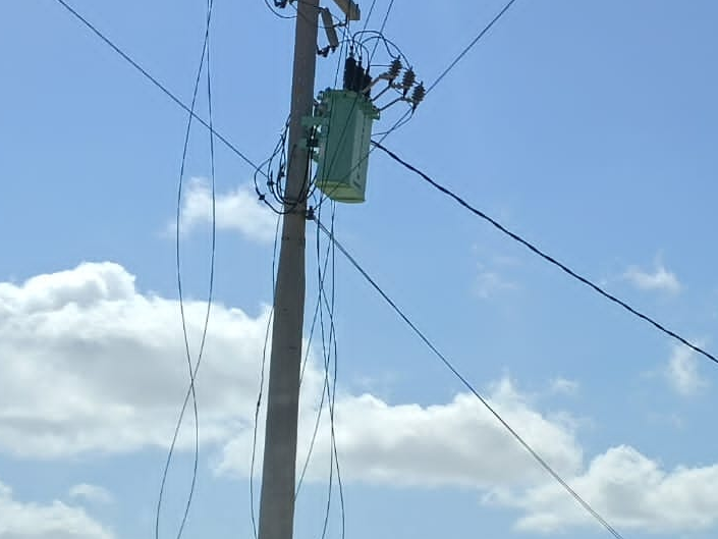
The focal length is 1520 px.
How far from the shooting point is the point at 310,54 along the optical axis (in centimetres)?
1722

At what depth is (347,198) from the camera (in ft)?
55.9

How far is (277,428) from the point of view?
1601 centimetres

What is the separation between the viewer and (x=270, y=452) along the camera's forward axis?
1599 centimetres

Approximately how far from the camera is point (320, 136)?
1693 centimetres

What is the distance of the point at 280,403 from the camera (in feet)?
52.7

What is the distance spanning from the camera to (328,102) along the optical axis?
17056 mm

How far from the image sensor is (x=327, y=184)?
1673 cm

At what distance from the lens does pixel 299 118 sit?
1714 centimetres
